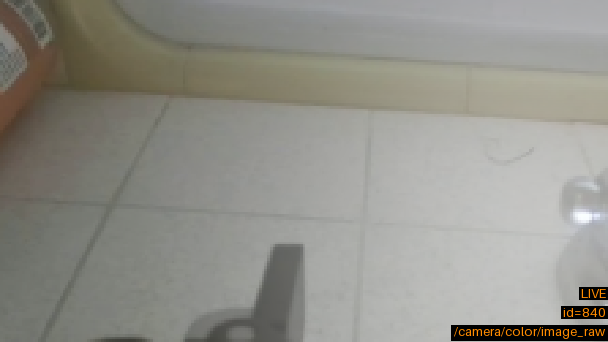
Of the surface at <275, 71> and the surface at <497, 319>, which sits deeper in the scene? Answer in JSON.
{"value": "surface at <275, 71>"}
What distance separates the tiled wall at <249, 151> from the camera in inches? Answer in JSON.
{"value_in": 12.8}
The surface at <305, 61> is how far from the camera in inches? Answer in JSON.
{"value_in": 14.3}
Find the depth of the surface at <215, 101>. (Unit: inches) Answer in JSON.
{"value_in": 14.3}
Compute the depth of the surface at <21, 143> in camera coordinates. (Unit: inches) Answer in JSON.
{"value_in": 13.0}
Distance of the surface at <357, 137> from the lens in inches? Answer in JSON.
{"value_in": 13.3}
